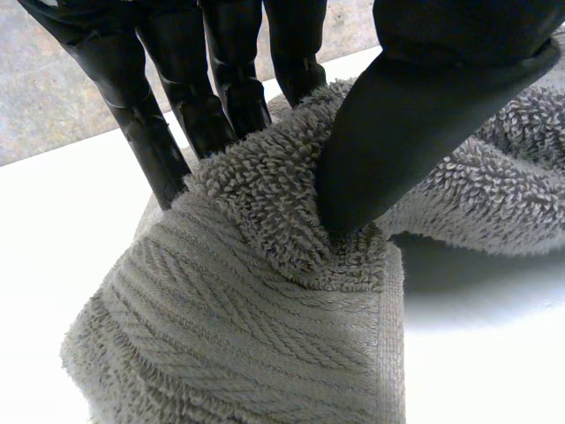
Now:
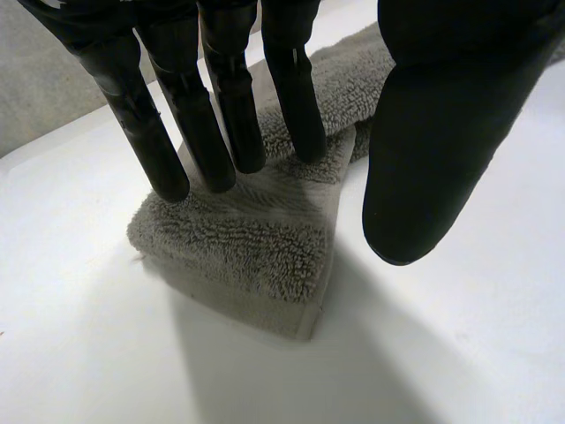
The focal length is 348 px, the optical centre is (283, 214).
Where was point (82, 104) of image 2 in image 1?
[53, 137]
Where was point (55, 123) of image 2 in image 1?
[16, 154]
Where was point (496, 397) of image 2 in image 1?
out of view
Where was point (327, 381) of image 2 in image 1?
out of view
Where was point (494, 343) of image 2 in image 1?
out of view
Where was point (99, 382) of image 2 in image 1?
out of view
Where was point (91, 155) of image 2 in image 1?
[49, 206]
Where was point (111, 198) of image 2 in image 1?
[62, 282]
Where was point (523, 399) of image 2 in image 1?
out of view
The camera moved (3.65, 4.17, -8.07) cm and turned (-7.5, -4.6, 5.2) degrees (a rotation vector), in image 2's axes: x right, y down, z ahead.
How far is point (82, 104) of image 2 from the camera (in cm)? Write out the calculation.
Same point in image 1: (53, 137)
Lens distortion: small
Without the rotation = (53, 137) rotated by (7.5, 4.6, -5.2) degrees = (77, 113)
Disparity in y = 113 - 104 = 9 px, too small to triangulate
Depth by eye: about 66.7 cm
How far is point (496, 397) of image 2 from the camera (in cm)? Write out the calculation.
Same point in image 1: out of view, so can't triangulate
Depth by eye: about 12.6 cm
